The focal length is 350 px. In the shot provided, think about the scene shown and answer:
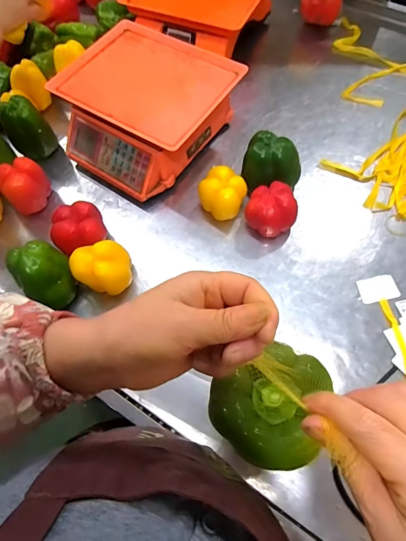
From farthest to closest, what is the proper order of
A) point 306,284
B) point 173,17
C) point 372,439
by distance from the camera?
point 173,17 → point 306,284 → point 372,439

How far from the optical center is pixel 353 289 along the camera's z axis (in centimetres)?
57.6

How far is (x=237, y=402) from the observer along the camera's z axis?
0.273 m

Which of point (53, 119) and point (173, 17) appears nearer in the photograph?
point (173, 17)

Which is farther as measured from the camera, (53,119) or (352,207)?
(53,119)

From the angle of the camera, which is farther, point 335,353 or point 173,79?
point 173,79

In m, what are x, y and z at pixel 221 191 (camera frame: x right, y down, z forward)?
(0.031, -0.133, 0.584)

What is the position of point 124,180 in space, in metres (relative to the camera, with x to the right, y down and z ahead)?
(-0.143, -0.164, 0.642)

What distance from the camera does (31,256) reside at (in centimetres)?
50.5

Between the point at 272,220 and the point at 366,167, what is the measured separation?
0.821ft

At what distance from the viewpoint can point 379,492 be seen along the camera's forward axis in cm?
17.4

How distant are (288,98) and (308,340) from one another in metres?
0.537

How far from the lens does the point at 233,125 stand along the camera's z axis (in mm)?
741

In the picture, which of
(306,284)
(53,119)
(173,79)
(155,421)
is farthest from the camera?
(53,119)

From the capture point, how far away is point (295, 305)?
1.872 feet

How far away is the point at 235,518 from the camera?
20.0 centimetres

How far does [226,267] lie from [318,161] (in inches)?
11.62

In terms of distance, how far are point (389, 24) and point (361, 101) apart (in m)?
0.286

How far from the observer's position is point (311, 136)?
2.358ft

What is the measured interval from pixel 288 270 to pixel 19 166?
1.634 ft

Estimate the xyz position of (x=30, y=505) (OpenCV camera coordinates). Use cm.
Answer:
(-9.7, 13.2, 19.6)

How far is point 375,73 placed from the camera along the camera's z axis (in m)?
0.779

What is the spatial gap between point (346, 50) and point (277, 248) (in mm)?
556
